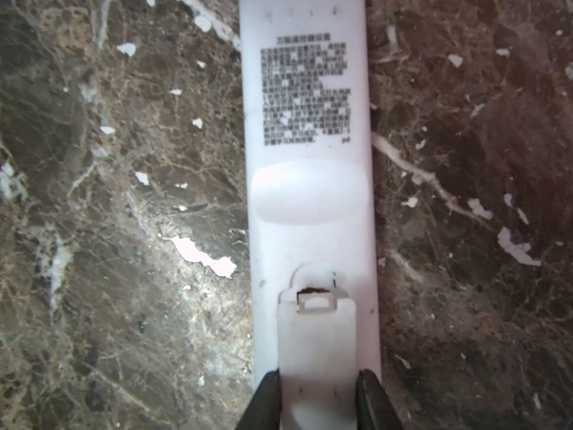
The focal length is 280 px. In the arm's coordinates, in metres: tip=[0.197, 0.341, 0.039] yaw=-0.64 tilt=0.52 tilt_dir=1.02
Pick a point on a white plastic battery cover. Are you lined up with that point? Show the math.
White plastic battery cover: at (302, 29)
Spot straight below the gripper: (314, 386)
Error right in the picture ≈ -0.005 m
Error up in the picture ≈ 0.119 m
Picture right, in the arm's axes = (cos(yaw), sin(yaw)) = (cos(-0.64), sin(-0.64)) = (0.802, -0.597)
Picture up, in the arm's axes = (-sin(yaw), cos(yaw)) = (0.597, 0.802)
Move = error right × picture right + error up × picture up = -0.005 × (0.802, -0.597) + 0.119 × (0.597, 0.802) = (0.067, 0.098) m
New position = tip + move = (0.197, 0.341) + (0.067, 0.098) = (0.264, 0.439) m
Distance to move = √(0.067² + 0.098²) = 0.119 m
Lined up (within 0.02 m)? 0.119 ≥ 0.02, so no
